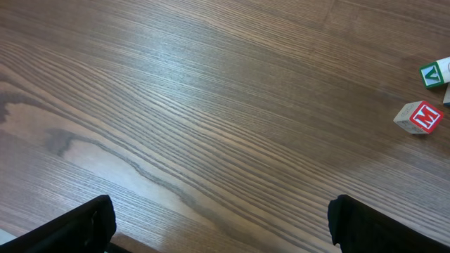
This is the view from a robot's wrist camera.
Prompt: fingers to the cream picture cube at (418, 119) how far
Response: approximately 12 in

